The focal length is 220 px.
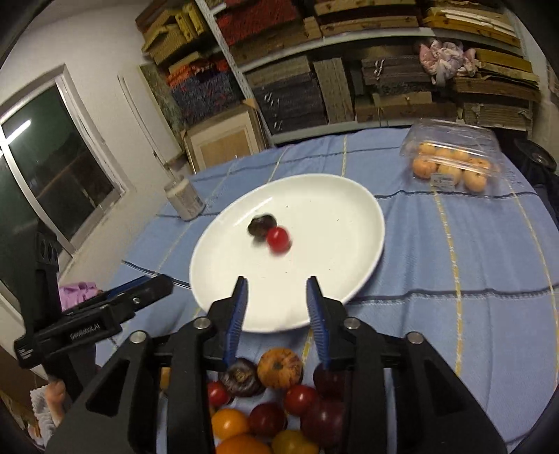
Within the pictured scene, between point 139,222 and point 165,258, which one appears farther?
point 139,222

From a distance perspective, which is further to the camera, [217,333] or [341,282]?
[341,282]

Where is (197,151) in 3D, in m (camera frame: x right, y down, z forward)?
(-0.569, -0.568, 1.418)

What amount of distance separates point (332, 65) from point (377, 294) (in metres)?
1.20

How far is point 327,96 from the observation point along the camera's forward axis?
103.9 cm

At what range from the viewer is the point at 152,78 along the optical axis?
3.625 feet

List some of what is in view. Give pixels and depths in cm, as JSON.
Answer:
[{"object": "red fruit", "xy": [278, 239], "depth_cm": 26.6}, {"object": "dark purple fruit", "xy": [261, 224], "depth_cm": 29.0}, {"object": "can", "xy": [183, 199], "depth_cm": 42.6}, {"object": "white plate", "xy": [342, 224], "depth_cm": 27.3}]

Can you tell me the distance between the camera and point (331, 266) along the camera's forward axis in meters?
0.23

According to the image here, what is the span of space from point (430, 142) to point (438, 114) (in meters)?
0.97

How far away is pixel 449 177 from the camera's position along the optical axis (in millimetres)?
229

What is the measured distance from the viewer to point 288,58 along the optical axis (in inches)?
36.27

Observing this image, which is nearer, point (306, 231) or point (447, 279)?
point (447, 279)

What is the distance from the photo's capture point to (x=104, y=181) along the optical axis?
106.7 centimetres

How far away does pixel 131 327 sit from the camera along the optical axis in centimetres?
28.2

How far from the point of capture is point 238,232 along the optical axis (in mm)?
341

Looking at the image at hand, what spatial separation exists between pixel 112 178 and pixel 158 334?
52.71 inches

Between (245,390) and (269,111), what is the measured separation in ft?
4.49

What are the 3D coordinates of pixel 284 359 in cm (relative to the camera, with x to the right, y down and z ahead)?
(0.7, 10.9, 15.8)
